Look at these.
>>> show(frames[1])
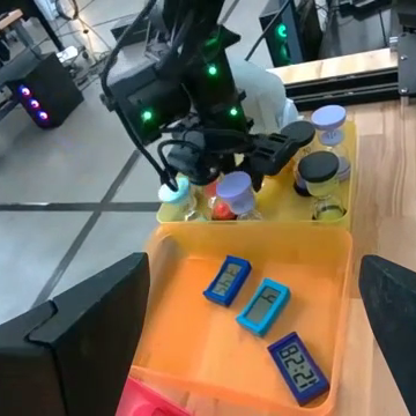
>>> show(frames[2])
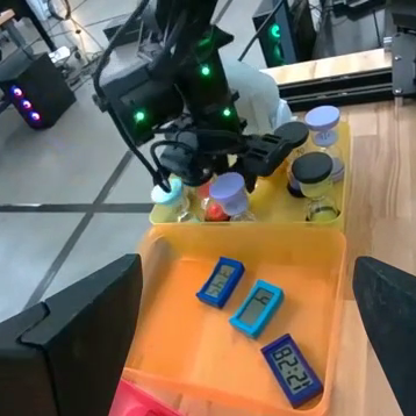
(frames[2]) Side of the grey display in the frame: right.
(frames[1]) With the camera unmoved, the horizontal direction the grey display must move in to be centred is left.
